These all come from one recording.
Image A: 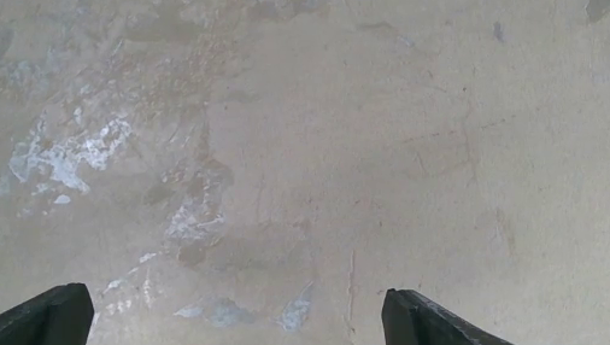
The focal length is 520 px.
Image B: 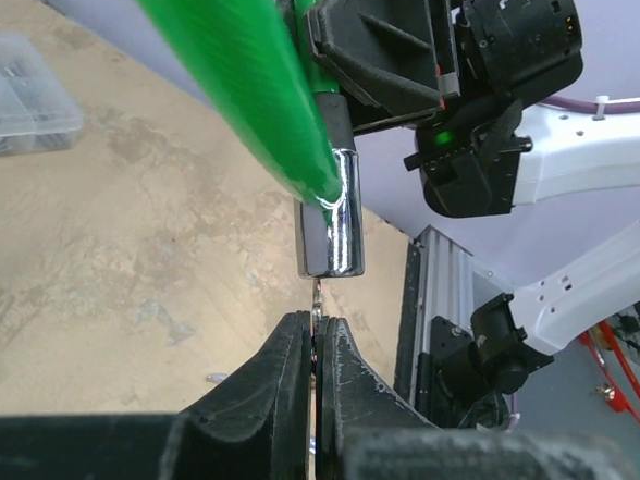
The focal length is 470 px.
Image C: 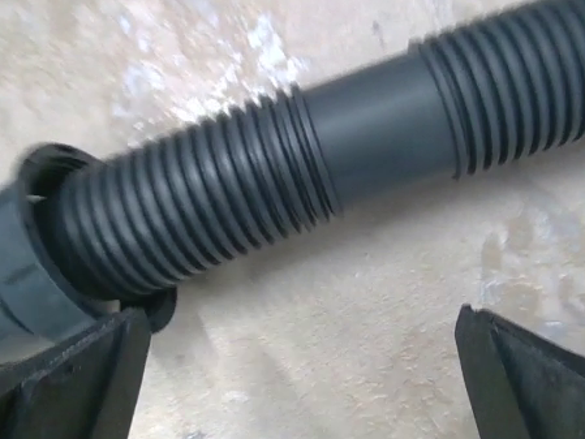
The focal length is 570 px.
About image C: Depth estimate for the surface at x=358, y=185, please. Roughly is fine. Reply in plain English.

Measured from the camera, the surface at x=358, y=185 is 0.16 metres away.

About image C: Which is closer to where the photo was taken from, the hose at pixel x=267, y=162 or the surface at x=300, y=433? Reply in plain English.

For the hose at pixel x=267, y=162 versus the surface at x=300, y=433, closer to the camera is the hose at pixel x=267, y=162.

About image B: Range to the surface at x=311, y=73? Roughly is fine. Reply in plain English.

From where the picture was taken, the surface at x=311, y=73 is about 0.15 metres away.

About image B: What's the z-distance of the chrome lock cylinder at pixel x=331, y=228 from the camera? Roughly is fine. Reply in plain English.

From the lens, the chrome lock cylinder at pixel x=331, y=228 is about 0.14 metres away.

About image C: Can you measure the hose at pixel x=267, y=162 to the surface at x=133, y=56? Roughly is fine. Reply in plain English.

distance from the hose at pixel x=267, y=162 to the surface at x=133, y=56 is roughly 0.10 metres

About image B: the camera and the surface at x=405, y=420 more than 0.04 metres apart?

Yes

